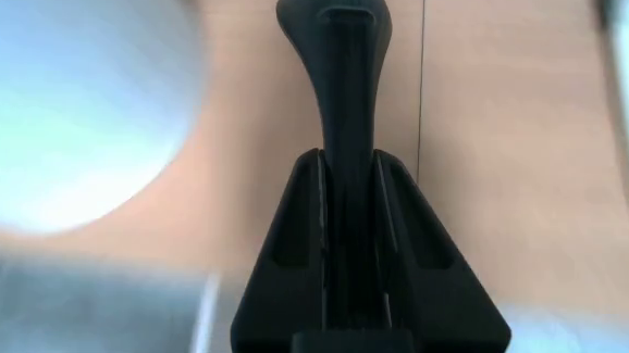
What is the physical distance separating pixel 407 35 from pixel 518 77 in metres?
0.079

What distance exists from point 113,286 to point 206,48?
6.81 inches

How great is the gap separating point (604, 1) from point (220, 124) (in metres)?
0.273

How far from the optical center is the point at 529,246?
194 mm

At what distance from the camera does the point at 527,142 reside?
0.212m

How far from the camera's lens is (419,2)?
257 mm

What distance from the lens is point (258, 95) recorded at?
0.245 meters

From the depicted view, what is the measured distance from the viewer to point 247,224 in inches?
8.59

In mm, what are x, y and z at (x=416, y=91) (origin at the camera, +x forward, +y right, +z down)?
(233, 67, -56)

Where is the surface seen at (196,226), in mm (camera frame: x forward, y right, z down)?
(221, -73, 31)

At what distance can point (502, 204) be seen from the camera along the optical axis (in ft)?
0.665

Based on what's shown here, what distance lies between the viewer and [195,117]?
24.5cm

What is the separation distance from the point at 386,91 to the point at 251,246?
0.132m

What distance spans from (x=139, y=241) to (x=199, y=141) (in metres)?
0.074

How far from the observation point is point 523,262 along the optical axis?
0.192 metres

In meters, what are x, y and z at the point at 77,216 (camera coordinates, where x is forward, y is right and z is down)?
(0.240, -0.157, 0.027)

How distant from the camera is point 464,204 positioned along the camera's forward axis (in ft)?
0.674

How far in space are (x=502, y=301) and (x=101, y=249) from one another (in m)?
0.242
